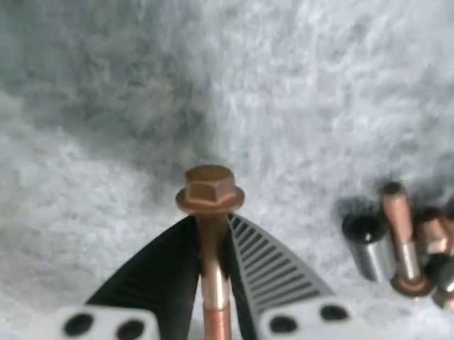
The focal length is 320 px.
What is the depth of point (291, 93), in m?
0.098
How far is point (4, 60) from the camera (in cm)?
9.6
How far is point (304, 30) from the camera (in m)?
0.085
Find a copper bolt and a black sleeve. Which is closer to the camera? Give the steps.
Copper bolt: pixel (211, 189), depth ≈ 10.0 cm
Black sleeve: pixel (365, 246), depth ≈ 12.7 cm
Depths: 10.0 < 12.7
Closer to the camera: copper bolt
